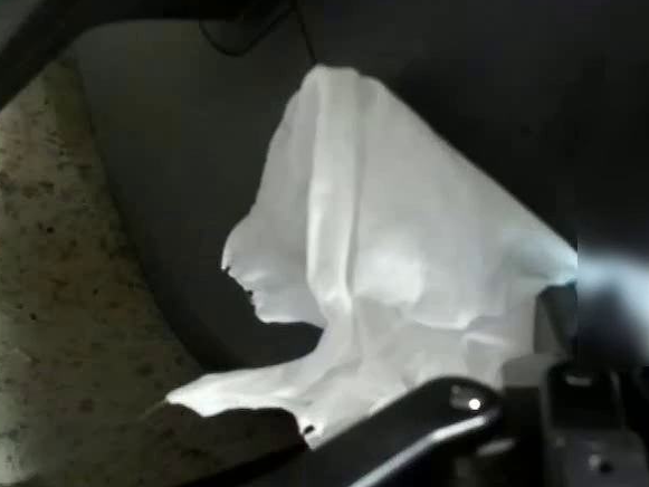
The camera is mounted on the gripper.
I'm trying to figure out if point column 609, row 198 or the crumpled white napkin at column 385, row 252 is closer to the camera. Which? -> point column 609, row 198
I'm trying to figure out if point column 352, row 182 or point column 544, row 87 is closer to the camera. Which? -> point column 544, row 87
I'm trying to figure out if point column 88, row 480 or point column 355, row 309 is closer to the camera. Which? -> point column 355, row 309
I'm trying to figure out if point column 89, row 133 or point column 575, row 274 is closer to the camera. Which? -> point column 575, row 274
